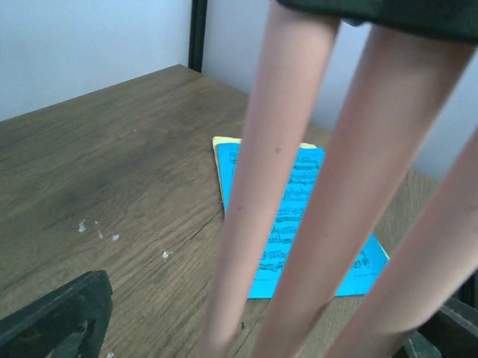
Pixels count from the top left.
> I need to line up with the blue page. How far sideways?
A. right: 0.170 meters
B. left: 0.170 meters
A. right: 0.170 meters
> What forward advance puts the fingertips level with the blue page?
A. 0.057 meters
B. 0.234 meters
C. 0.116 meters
B. 0.234 meters
